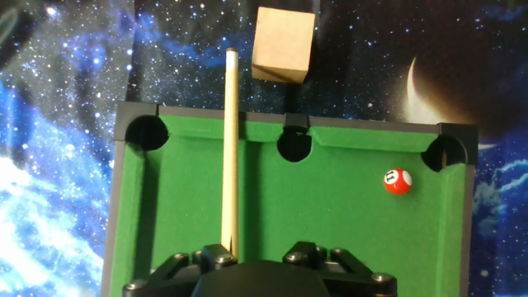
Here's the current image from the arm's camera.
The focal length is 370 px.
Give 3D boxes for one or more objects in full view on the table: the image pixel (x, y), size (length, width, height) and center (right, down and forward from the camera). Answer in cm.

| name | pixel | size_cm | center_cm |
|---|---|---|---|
| wooden block | [282, 44] | [6.4, 5.8, 5.8] | [1.9, -10.6, 40.3] |

